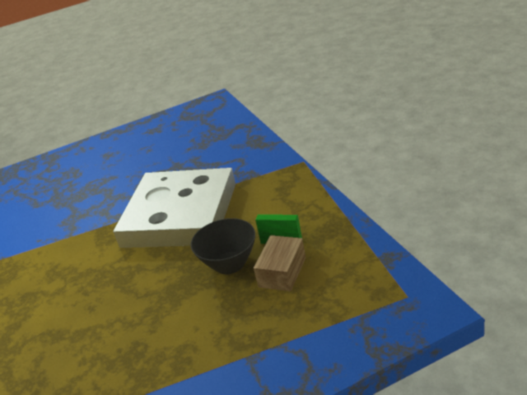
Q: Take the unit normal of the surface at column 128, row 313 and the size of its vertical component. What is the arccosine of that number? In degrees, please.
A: 0
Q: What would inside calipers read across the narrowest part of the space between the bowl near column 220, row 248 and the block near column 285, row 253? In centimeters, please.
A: 1.4
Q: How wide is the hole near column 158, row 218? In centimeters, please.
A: 2.7
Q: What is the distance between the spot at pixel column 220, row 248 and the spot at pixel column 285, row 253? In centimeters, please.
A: 10.3
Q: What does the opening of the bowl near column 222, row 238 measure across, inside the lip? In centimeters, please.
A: 7.9
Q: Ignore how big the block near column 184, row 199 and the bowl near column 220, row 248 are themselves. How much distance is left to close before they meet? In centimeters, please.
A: 1.1
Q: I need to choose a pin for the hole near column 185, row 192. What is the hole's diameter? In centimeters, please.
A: 2.2
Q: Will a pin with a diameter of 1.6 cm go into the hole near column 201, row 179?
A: yes
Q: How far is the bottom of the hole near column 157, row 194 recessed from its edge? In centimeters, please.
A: 0.4
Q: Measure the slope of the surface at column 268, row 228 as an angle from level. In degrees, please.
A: 90
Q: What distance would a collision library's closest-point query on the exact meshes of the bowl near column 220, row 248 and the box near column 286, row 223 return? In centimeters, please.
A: 1.0
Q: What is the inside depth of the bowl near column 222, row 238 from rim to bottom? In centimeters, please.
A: 3.9
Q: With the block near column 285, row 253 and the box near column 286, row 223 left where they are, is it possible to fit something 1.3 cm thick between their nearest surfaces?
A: yes
